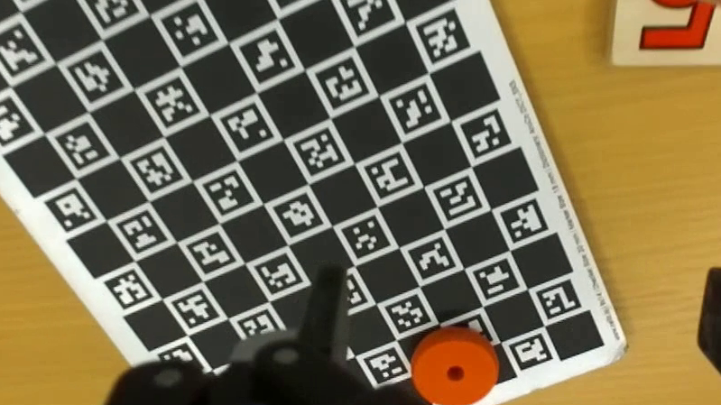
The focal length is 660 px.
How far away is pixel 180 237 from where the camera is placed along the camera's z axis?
270 millimetres

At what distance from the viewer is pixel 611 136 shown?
248 millimetres

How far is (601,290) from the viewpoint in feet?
0.88

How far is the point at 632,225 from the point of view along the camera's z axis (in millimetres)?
263

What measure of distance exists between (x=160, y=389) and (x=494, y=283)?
7.32 inches

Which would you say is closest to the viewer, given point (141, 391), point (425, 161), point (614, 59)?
point (141, 391)

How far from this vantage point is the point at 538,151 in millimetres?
246

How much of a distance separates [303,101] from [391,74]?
3.4 centimetres

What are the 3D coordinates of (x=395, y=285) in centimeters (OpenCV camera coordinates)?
(1.5, 3.4, 27.3)

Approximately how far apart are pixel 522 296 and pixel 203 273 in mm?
132

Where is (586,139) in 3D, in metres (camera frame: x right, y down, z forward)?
(0.087, -0.024, 0.249)

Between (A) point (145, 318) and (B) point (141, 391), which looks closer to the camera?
(B) point (141, 391)

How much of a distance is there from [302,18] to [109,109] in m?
0.08

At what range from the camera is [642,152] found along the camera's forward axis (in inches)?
9.82

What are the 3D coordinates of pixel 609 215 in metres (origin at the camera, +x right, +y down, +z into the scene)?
(0.101, 0.005, 0.262)

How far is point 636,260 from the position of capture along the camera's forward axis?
27.0 centimetres

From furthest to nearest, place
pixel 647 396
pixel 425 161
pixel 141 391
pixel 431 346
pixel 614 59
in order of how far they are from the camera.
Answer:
pixel 647 396, pixel 431 346, pixel 425 161, pixel 614 59, pixel 141 391

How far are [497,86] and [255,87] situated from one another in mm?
88

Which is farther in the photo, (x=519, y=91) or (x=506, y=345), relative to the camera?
(x=506, y=345)

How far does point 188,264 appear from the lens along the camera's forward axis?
27.5 centimetres

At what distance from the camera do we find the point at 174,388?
0.347 ft

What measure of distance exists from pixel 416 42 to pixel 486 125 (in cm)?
4.0
